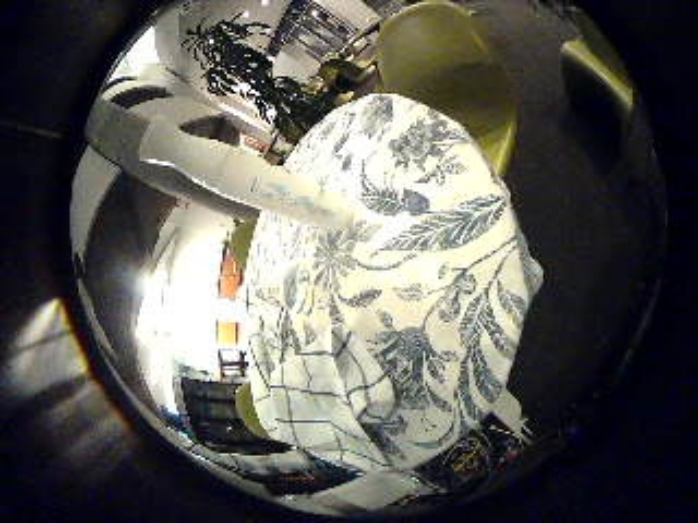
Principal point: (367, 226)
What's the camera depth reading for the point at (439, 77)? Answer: Looks like 15.7 inches.
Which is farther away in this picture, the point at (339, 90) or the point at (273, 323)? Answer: It's the point at (339, 90).
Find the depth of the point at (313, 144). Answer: Depth: 16.8 inches.
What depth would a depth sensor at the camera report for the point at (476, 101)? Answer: 14.5 inches, roughly.
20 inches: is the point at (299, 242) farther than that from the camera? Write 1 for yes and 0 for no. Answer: 0
